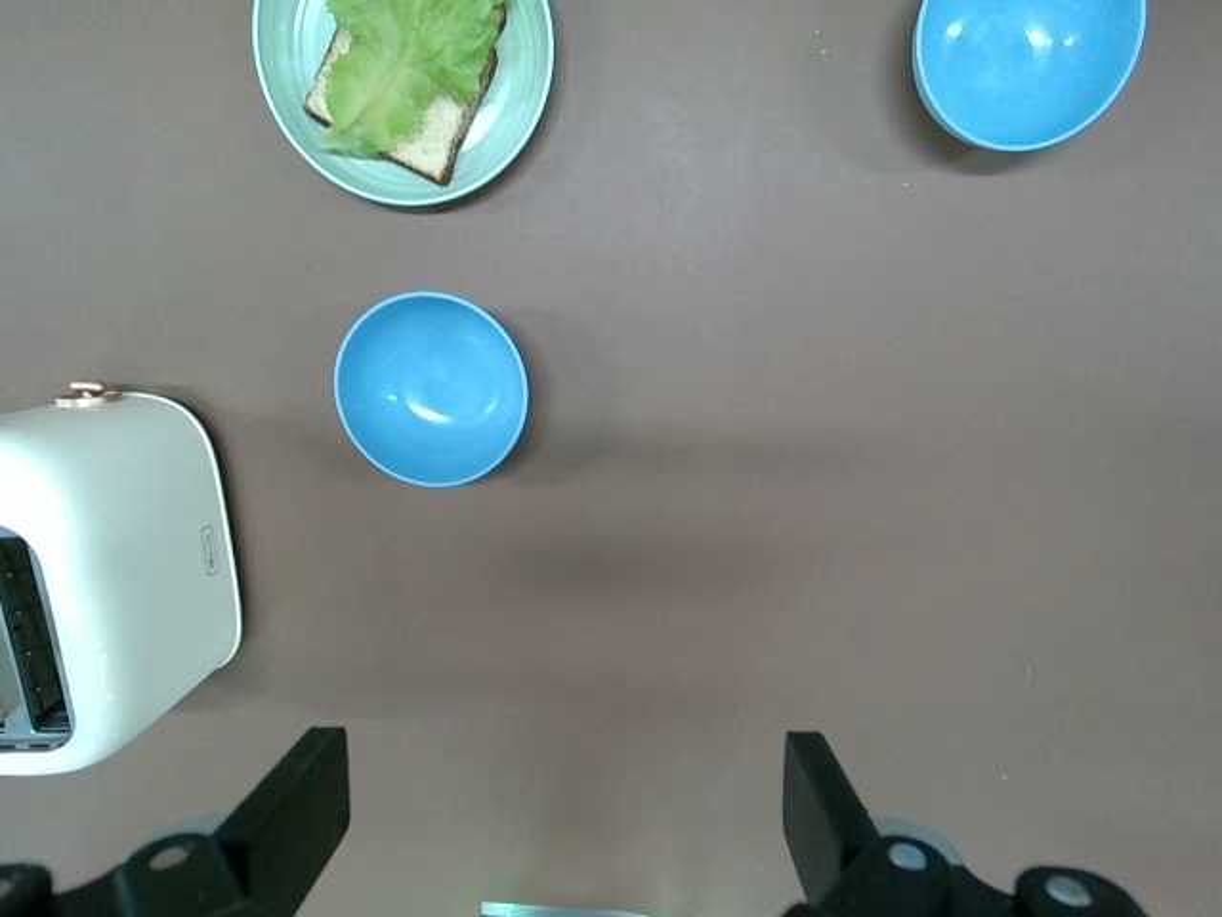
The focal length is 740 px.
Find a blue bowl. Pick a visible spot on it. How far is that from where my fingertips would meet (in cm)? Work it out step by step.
Where the fingertips would meet: at (570, 746), depth ~ 16.4 cm
Blue bowl: at (430, 377), depth ~ 55.5 cm
Ahead = object depth - fingertip depth = 55.5 - 16.4 = 39.1 cm
Right of the fingertips ~ -12.9 cm
Down from the fingertips ~ -12.9 cm
Straight-line distance = sqrt(ahead**2 + right**2 + down**2) = sqrt(39.1**2 + (-12.9)**2 + (-12.9)**2) = 43.1 cm
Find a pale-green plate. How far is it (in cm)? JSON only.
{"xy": [291, 29], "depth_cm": 49.7}
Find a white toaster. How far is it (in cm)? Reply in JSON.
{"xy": [121, 606], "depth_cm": 45.8}
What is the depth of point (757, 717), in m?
0.62
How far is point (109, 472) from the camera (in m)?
0.46
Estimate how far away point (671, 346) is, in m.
0.55
